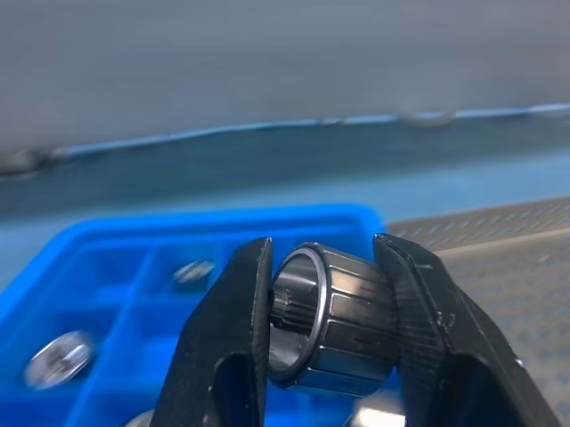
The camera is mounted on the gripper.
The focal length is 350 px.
Estimate the distance between the camera and point (127, 298).
[A] 21.9 cm [B] 11.8 cm
Answer:
A
Estimate the distance between the camera and point (310, 326).
[A] 12.3 cm [B] 8.0 cm [C] 5.2 cm
Answer:
B
Estimate the distance between the camera and point (4, 173).
[A] 25.3 cm [B] 49.1 cm [C] 95.1 cm
Answer:
B
Estimate the distance between the camera and point (86, 404).
[A] 31.6 cm [B] 15.9 cm [C] 8.0 cm
Answer:
B
Estimate the distance between the camera and point (456, 229).
[A] 6.8 cm [B] 60.2 cm [C] 29.1 cm [D] 14.1 cm
Answer:
C
Estimate the distance between the camera and point (55, 263).
[A] 22.5 cm [B] 38.8 cm
Answer:
A
